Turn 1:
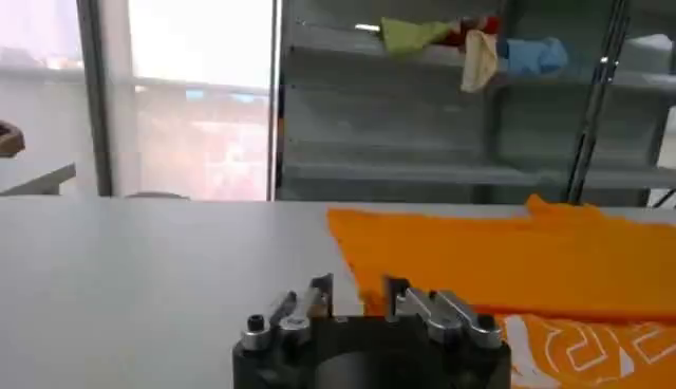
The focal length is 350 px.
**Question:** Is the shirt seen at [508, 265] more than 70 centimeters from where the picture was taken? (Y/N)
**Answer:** N

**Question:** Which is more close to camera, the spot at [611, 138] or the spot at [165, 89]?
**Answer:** the spot at [165, 89]

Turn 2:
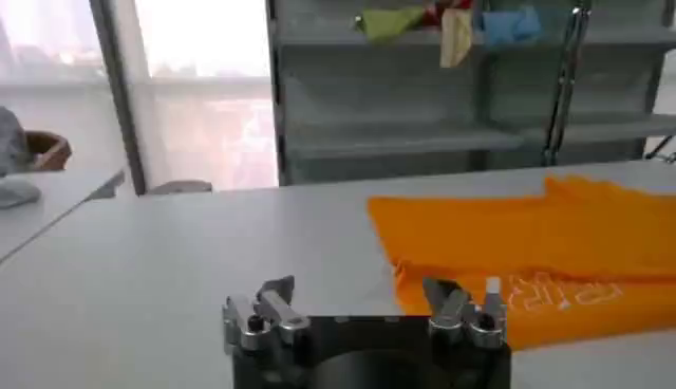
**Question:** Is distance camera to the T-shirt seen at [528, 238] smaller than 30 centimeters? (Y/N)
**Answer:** N

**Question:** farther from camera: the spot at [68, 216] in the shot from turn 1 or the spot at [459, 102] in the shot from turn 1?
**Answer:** the spot at [459, 102] in the shot from turn 1

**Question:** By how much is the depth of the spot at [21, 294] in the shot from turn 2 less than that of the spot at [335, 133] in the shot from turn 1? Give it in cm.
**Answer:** 102 centimeters

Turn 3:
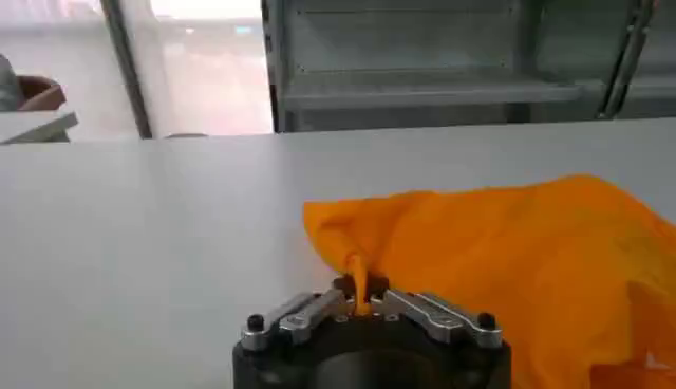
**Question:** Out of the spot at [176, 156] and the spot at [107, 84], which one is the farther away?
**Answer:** the spot at [107, 84]

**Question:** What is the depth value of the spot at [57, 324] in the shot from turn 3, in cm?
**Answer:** 20 centimeters

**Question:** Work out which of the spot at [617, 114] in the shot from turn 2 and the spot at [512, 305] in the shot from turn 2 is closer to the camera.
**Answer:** the spot at [512, 305] in the shot from turn 2

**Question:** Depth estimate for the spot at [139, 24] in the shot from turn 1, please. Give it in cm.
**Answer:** 133 centimeters

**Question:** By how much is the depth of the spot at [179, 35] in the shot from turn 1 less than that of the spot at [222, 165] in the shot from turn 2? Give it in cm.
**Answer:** 35 centimeters

